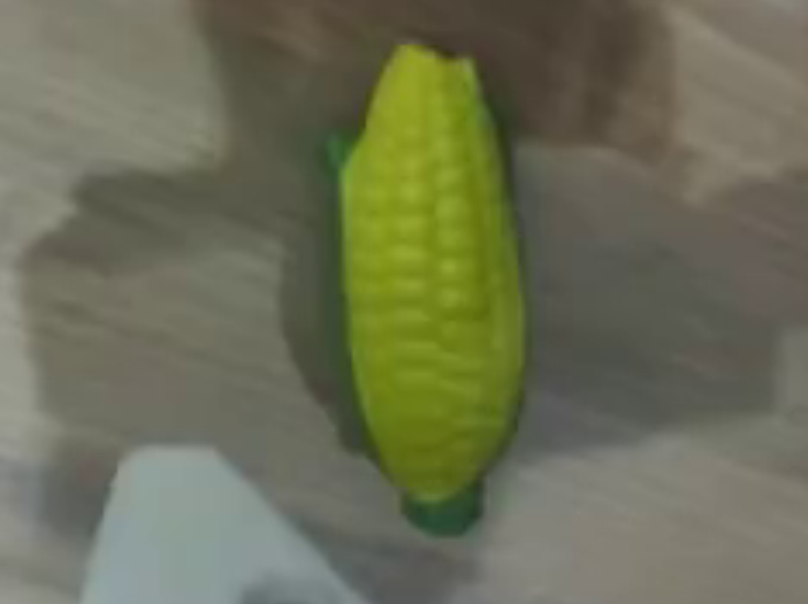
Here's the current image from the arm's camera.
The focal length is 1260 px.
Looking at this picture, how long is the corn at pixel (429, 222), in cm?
Roughly 9.3 cm.
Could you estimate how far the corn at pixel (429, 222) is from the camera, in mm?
Roughly 219 mm.
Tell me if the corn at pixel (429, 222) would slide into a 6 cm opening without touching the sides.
Yes.
